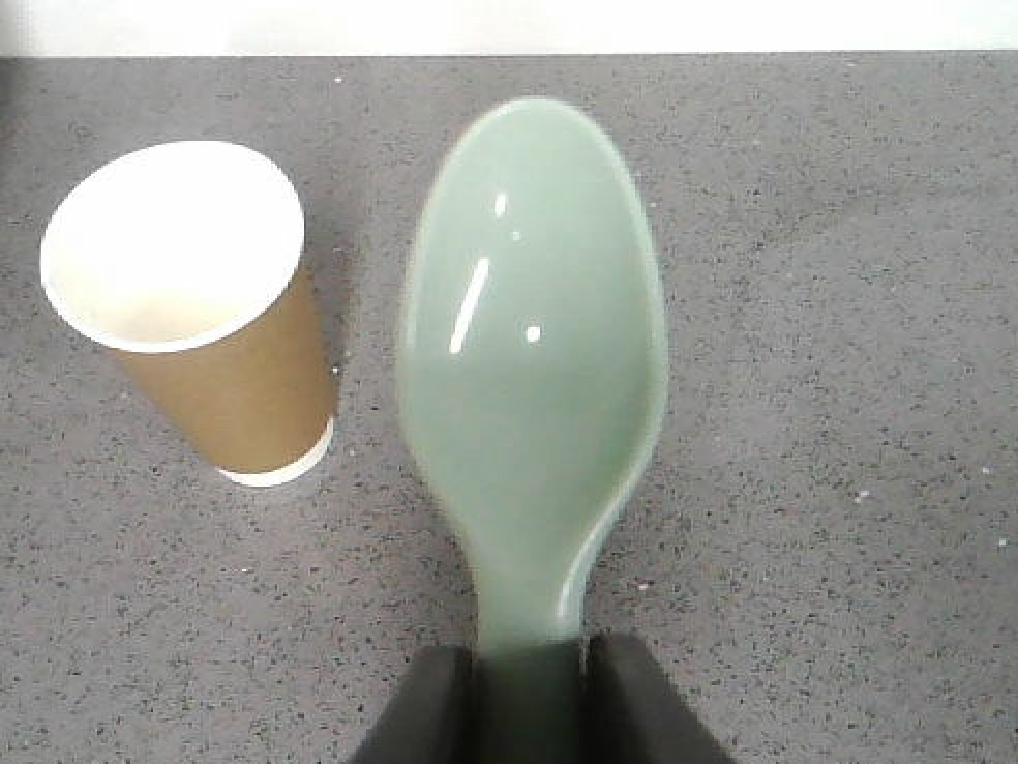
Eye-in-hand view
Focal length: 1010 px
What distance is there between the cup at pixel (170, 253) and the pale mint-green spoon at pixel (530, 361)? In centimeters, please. 27.7 cm
